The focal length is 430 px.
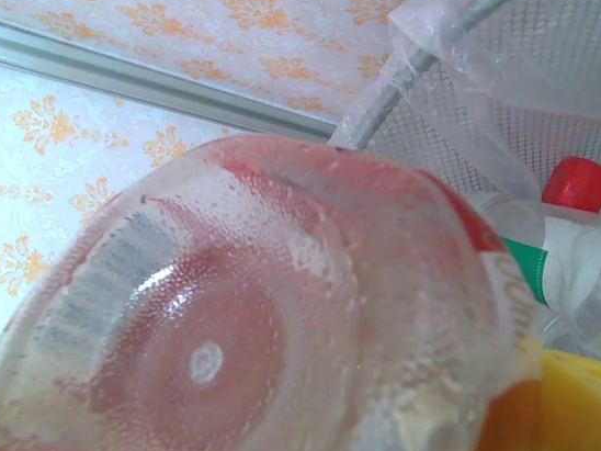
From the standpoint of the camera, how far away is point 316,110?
514 mm

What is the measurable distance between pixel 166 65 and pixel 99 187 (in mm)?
149

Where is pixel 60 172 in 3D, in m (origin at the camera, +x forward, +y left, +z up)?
(0.444, 0.248, 0.055)

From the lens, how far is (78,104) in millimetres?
448

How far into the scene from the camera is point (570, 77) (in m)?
0.146

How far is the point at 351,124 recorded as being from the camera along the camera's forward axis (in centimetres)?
17.7

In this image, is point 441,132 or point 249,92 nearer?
point 441,132

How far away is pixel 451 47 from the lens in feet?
0.454

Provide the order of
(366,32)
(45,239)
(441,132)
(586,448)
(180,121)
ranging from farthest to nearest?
1. (180,121)
2. (45,239)
3. (366,32)
4. (441,132)
5. (586,448)

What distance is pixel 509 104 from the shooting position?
0.160 meters

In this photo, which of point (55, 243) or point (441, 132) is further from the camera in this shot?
point (55, 243)

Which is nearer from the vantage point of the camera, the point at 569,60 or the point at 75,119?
the point at 569,60

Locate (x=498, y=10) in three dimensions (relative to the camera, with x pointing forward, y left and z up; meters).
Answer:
(0.126, -0.060, 0.065)

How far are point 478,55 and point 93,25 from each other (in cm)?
35.4

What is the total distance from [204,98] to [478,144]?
36.6 centimetres

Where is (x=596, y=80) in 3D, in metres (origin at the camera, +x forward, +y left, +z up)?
(0.147, -0.105, 0.051)

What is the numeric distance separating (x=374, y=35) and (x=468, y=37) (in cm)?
20.1

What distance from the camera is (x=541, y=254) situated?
0.530 ft

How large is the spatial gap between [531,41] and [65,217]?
0.451 metres

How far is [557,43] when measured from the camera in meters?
0.133

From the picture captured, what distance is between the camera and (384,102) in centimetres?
16.4

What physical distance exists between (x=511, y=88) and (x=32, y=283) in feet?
1.516

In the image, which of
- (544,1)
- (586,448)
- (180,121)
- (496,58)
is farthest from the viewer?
(180,121)
